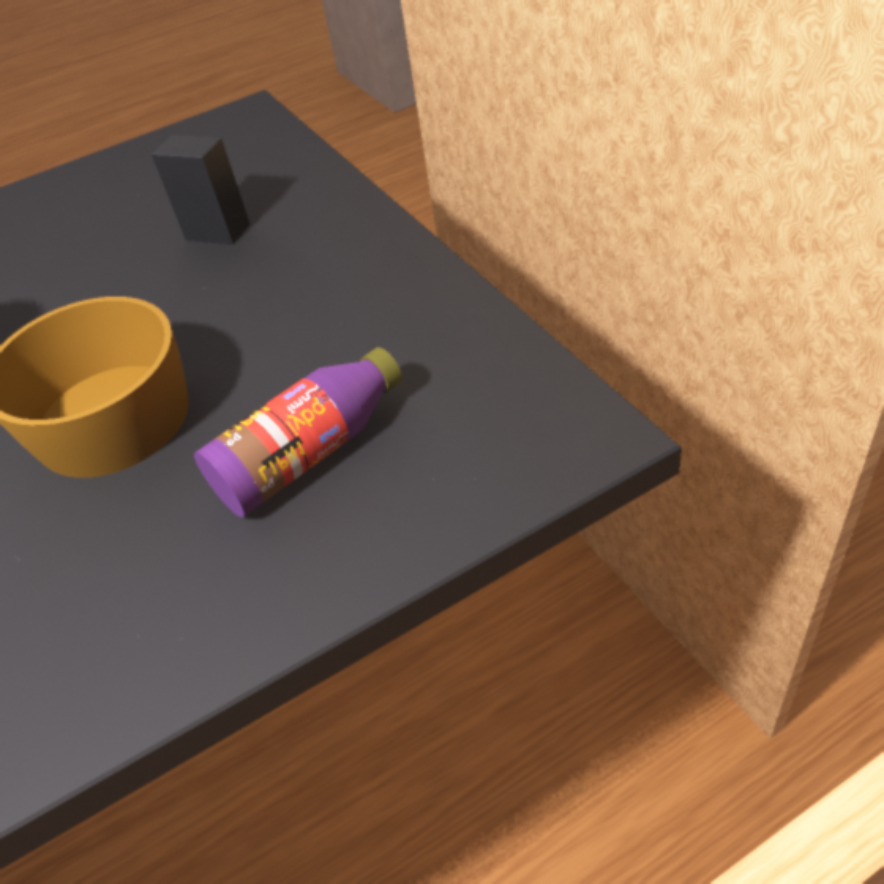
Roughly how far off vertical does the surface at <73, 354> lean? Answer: 9°
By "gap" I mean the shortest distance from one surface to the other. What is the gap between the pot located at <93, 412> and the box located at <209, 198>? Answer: 6.2 inches
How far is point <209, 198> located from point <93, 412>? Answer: 11.1 inches
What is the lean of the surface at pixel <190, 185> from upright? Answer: 0°
